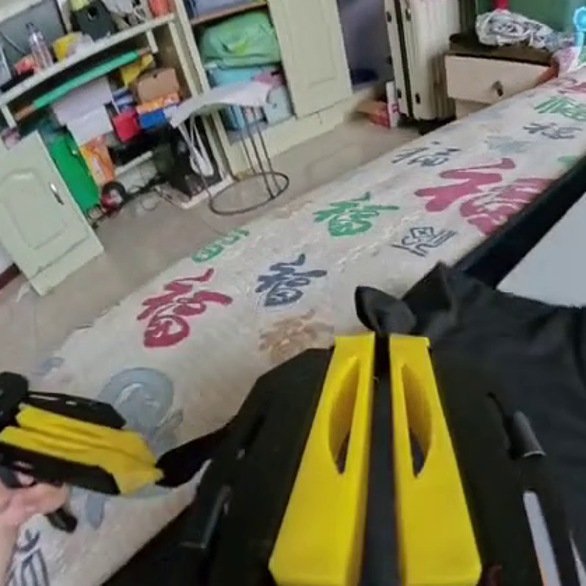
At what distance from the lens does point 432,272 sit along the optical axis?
1.423 ft

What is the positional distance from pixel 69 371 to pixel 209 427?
295 millimetres

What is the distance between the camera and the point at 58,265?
89.86 inches

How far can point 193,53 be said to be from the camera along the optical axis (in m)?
2.156

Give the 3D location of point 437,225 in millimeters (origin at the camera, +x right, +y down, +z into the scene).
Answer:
(212, -105, 560)

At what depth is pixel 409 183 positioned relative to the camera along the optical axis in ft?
2.298

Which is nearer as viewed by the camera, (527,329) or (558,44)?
(527,329)

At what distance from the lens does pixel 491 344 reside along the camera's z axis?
1.086 ft

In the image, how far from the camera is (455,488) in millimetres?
63

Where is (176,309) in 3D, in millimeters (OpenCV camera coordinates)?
(-171, 22, 574)

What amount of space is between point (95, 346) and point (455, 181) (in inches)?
26.04

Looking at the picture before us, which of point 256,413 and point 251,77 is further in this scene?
point 251,77

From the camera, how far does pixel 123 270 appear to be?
213.1 centimetres

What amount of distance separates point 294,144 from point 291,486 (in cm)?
293.0

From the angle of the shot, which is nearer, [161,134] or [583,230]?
[583,230]

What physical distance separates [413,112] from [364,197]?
205.7 cm

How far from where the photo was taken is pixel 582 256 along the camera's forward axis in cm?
39.7

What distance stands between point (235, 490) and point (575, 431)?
0.975ft

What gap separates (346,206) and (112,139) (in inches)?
95.57

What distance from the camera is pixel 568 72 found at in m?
1.182

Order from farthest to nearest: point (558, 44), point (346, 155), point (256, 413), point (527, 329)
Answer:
point (346, 155), point (558, 44), point (527, 329), point (256, 413)

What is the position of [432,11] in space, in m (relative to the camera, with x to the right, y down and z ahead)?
(0.688, -1.615, 1.836)

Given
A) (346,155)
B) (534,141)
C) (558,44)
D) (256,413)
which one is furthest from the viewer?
(346,155)
